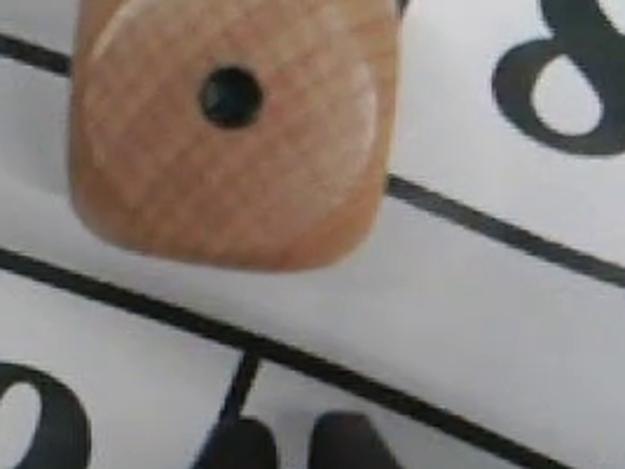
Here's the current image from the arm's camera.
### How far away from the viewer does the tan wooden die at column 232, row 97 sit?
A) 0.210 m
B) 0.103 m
B)

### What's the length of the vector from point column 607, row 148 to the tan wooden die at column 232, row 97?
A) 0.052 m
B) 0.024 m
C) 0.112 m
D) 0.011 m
A)

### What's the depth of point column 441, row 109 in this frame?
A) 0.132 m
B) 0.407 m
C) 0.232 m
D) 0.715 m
A)

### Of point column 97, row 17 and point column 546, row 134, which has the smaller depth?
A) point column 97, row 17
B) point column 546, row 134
A)

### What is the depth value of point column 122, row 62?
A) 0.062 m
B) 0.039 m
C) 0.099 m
C)

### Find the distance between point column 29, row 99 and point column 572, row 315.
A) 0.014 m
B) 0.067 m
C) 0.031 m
B)

